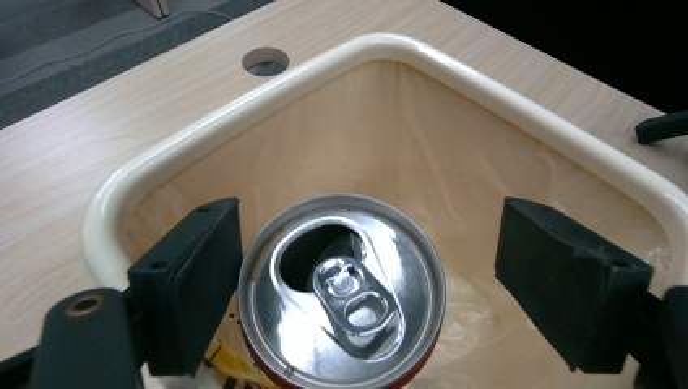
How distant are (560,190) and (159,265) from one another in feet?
0.516

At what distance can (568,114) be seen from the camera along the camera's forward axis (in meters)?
0.362

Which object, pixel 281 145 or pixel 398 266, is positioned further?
pixel 281 145

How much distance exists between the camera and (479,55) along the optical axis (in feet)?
1.314

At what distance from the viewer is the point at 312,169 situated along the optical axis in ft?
0.606

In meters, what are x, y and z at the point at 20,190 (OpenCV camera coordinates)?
(-0.253, -0.004, 0.273)

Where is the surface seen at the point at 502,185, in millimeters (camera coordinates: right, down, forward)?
(80, -5, 177)

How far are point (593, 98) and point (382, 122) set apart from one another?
31.4cm

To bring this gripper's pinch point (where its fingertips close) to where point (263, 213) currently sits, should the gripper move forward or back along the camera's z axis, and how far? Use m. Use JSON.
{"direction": "forward", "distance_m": 0.058}

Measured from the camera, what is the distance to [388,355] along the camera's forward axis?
8.4cm

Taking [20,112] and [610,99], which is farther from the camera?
[20,112]

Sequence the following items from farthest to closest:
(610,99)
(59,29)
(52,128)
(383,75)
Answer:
(59,29)
(610,99)
(52,128)
(383,75)

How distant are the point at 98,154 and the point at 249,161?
8.89 inches

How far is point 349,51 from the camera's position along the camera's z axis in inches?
6.17

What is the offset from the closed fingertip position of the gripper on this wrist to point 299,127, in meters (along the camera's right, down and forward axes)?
(-0.030, -0.038, 0.046)

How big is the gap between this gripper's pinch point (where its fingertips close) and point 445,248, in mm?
142

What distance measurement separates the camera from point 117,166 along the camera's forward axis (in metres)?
0.291

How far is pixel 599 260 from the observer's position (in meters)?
0.065

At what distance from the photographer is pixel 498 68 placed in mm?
390

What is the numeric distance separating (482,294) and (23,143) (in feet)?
1.272

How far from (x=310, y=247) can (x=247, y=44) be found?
0.355 m

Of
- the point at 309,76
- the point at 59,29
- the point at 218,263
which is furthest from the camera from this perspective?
the point at 59,29

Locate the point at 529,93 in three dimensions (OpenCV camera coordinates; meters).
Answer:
(0.198, -0.109, 0.374)

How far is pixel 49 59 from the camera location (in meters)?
1.301

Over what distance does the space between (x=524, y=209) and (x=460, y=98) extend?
8.7cm

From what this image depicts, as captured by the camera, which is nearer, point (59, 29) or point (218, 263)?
point (218, 263)

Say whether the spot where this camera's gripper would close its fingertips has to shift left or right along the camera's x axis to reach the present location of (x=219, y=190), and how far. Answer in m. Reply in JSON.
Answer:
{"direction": "left", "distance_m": 0.060}
